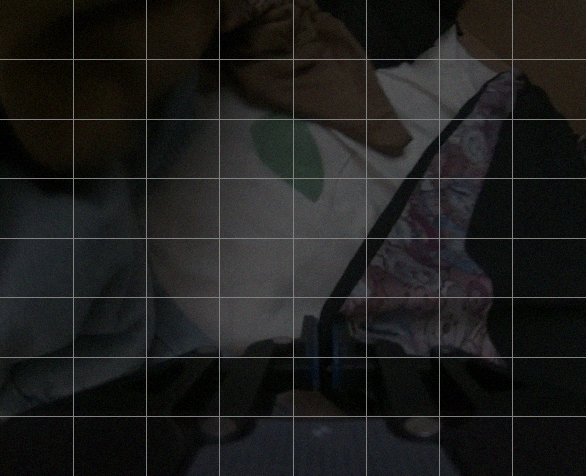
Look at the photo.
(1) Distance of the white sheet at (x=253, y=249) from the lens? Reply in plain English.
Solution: Roughly 8.0 inches from the viewpoint.
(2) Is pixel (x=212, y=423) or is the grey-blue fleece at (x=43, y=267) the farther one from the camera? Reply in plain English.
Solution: The grey-blue fleece at (x=43, y=267) lies farther out.
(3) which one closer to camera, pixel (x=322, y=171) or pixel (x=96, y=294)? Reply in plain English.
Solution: Pixel (x=96, y=294) is the nearer one.
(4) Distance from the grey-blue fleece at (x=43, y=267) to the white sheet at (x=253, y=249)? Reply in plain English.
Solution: Roughly 4.9 inches in a straight line.
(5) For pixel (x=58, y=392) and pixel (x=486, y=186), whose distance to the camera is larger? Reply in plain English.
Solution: That's pixel (x=486, y=186).
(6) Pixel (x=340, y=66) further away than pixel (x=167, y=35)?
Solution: yes
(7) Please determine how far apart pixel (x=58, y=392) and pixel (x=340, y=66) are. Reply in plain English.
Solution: Straight line: 11.5 inches.
